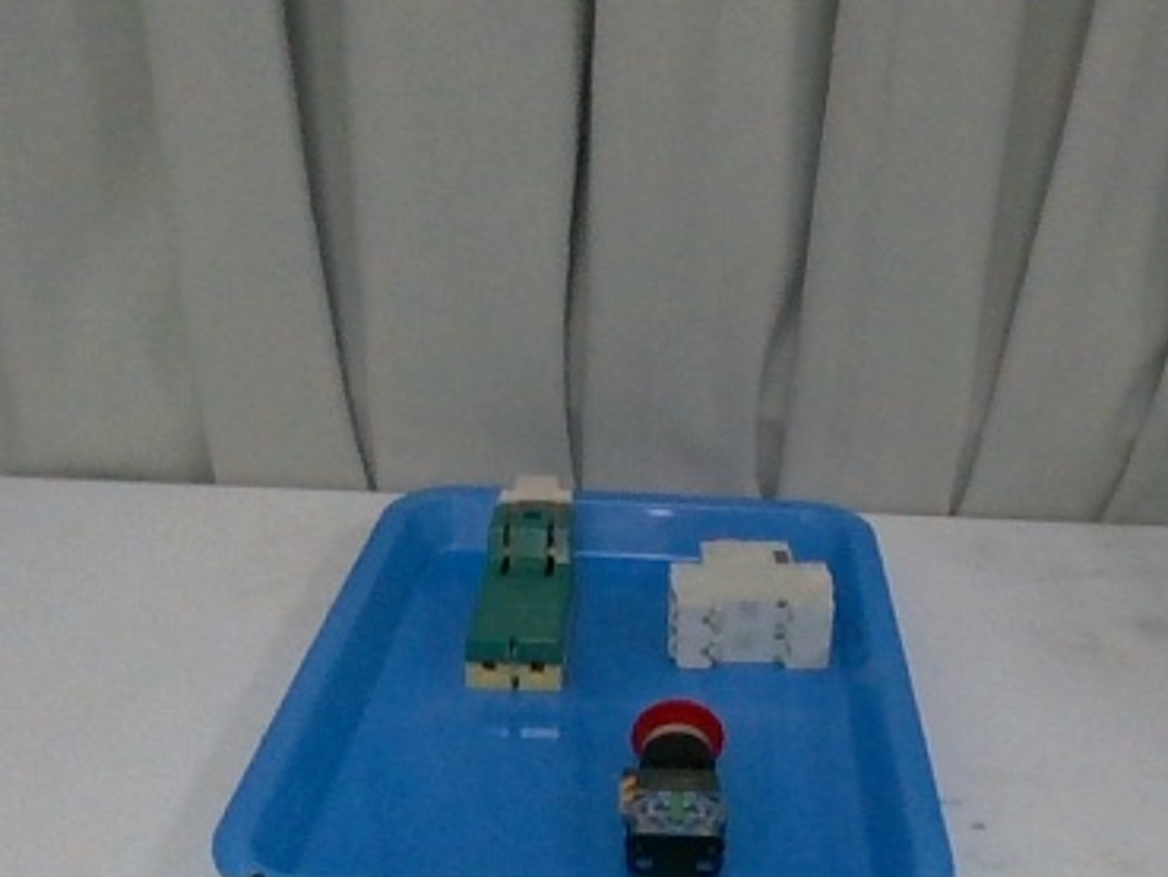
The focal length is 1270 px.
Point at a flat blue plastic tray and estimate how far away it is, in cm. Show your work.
Location: (438, 802)
Endpoints: (291, 692), (922, 736)
Apparent span = √((922 − 291)² + (736 − 692)²) = 633 px
Physical span ≈ 25.7 cm
Distance = focal length × physical span / apparent span = 1270 × 25.7 / 633 = 51.6 cm
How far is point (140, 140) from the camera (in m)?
0.630
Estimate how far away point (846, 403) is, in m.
0.696
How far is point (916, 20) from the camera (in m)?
0.581
